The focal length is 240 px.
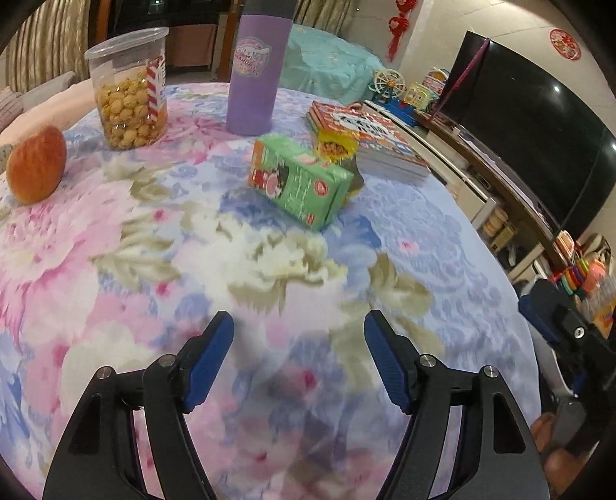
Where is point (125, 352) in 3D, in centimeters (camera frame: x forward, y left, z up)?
(10.0, 9.7, -5.6)

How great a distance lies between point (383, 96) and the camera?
55.73 inches

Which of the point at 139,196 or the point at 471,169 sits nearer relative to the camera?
the point at 139,196

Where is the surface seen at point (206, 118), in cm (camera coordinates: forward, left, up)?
(29.1, 13.2, 19.8)

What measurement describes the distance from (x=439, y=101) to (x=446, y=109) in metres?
0.066

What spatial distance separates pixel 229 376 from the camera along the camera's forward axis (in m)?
0.109

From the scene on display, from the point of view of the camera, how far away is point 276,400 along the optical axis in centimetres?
10.7

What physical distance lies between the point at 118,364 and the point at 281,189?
0.174m

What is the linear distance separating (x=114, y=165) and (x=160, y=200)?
0.346ft

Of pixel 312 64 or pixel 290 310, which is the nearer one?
pixel 290 310

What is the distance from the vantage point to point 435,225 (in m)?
0.242

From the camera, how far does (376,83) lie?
1365mm

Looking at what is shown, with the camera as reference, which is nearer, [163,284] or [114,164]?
[163,284]

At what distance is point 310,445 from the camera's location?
94 mm

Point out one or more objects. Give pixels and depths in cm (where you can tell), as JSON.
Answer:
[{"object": "yellow-and-dark snack wrapper", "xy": [336, 150], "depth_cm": 21.4}, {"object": "green drink carton", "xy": [298, 185], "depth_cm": 17.9}, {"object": "popcorn jar", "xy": [129, 87], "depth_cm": 16.1}, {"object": "table", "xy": [424, 239], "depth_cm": 21.9}, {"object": "apple", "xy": [37, 164]}, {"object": "purple bottle", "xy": [256, 65], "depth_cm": 20.3}]

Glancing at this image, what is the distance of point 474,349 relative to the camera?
14.7 centimetres

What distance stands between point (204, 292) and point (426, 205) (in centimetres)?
27.1

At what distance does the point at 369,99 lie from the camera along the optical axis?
1490mm
